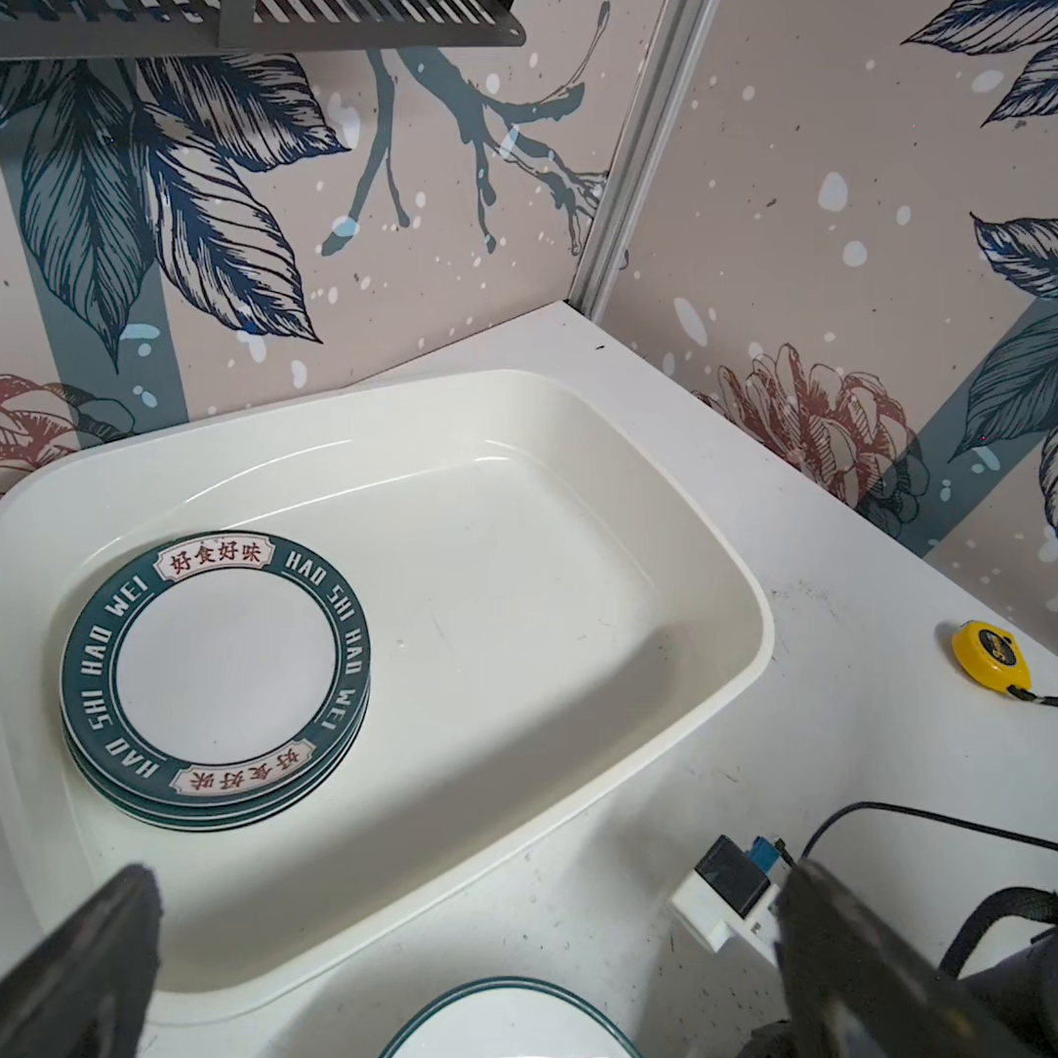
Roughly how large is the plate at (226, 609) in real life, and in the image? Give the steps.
Physical span ≈ 17.8 cm
Opposite edges: (185, 538), (243, 801)
Span in pixels = √((243 − 185)² + (801 − 538)²) = 269 px
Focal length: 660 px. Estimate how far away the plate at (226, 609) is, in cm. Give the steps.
Distance = focal length × physical span ÷ span in pixels = 660 × 17.8 ÷ 269 = 43.7 cm
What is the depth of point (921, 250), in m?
0.628
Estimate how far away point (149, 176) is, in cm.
43.8
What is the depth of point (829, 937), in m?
0.082
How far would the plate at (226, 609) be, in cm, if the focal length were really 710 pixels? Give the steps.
Distance = focal length × physical span ÷ span in pixels = 710 × 17.8 ÷ 269 = 47.0 cm
